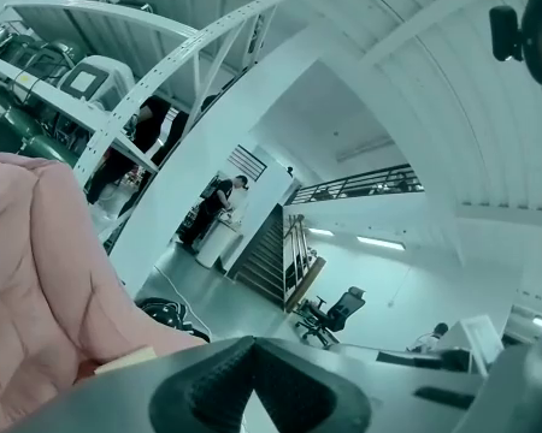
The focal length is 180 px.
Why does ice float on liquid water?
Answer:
Ice floats because it is less dense than liquid water.
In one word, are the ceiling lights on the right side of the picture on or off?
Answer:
On
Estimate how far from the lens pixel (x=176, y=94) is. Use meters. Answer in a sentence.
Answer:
That's 0.94 m.
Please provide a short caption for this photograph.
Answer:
A tilted wide-angle view shows a workshop with a staircase, metal shelving and people in the background.
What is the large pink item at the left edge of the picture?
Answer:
It appears to be a piece of soft, creased pink material.
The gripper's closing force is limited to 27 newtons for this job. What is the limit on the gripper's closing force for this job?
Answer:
The gripper's closing force is limited to 27 newtons.
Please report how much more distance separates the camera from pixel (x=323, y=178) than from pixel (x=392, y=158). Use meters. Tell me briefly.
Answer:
Close to 2.20 m.
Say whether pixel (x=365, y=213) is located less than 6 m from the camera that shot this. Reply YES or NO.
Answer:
YES
